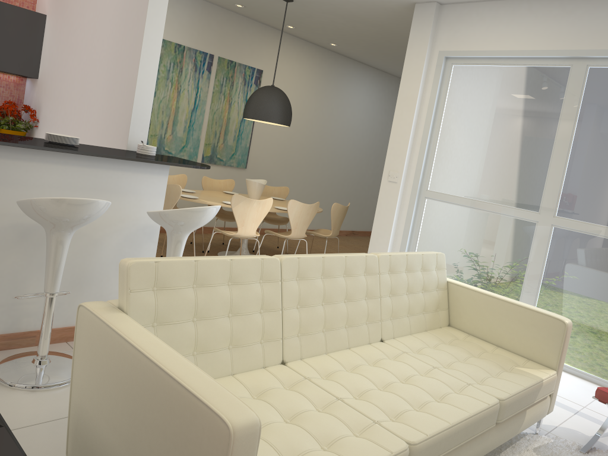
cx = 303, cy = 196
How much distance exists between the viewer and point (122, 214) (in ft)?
11.2

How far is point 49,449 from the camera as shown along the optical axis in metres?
2.25

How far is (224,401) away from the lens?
1.41 meters

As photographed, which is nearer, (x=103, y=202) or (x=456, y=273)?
(x=103, y=202)

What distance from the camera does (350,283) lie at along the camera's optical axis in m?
2.87

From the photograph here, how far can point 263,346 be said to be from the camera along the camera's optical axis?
7.85ft

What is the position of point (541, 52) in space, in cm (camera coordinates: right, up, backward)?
(213, 129, -471)

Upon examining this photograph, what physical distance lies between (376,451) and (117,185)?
2.30m

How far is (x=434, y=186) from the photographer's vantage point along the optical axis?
5.45m

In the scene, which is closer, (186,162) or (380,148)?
(186,162)

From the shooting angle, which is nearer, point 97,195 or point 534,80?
point 97,195

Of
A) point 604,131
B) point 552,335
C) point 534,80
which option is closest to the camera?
point 552,335

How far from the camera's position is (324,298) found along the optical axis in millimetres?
2714

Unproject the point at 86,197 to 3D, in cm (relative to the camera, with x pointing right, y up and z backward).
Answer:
(-134, 0, -324)

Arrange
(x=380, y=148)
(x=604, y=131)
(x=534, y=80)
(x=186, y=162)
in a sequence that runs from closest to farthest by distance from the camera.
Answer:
(x=186, y=162) → (x=604, y=131) → (x=534, y=80) → (x=380, y=148)

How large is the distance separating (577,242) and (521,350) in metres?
1.67

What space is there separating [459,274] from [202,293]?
362 cm

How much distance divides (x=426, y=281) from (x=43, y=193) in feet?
7.90

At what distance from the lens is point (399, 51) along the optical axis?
8064 mm

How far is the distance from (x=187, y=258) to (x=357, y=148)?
7890mm

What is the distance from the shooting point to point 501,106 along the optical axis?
5004 mm

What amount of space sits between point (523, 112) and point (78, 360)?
431 cm

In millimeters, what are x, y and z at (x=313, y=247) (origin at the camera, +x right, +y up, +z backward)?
(152, -793, -8179)
